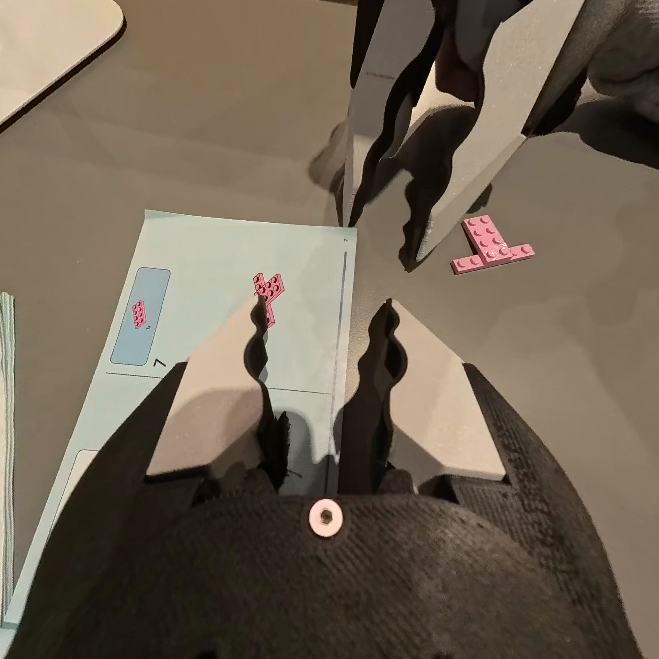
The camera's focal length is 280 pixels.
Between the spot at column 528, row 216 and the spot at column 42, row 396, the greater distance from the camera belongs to the spot at column 528, row 216.
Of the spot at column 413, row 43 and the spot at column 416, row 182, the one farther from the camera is the spot at column 416, row 182.
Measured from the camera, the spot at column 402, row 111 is 15.3 centimetres away.
